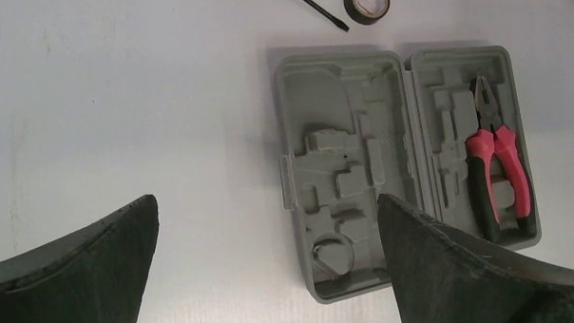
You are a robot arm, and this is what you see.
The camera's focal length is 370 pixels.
Please say if the grey case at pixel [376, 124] is on the left or right of the tool.
right
Determine how far the end effector tips are from the red-handled pliers. [cm]
30.4 cm
Determine the axial distance between the fingertips and the grey case. [cm]
15.7 cm
